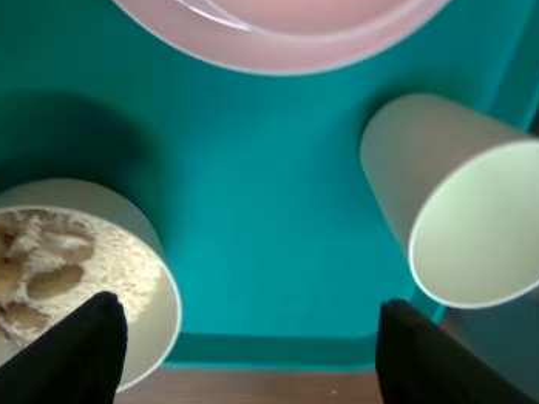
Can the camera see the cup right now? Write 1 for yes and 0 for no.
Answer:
1
